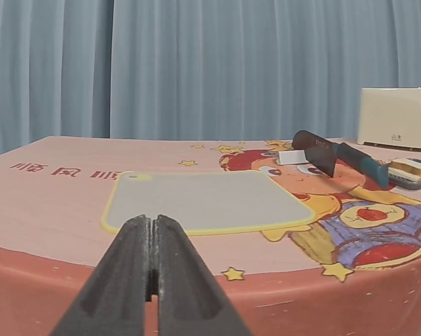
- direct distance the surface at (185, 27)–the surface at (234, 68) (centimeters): 31.3
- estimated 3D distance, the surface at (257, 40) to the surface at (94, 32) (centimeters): 80.5
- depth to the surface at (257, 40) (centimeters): 118.5
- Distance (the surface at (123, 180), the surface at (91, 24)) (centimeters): 99.0
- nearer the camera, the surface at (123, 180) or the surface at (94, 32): surface at (123, 180)
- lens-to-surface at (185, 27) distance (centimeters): 113.1
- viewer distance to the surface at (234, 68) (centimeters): 120.4
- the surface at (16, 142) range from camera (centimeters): 115.5
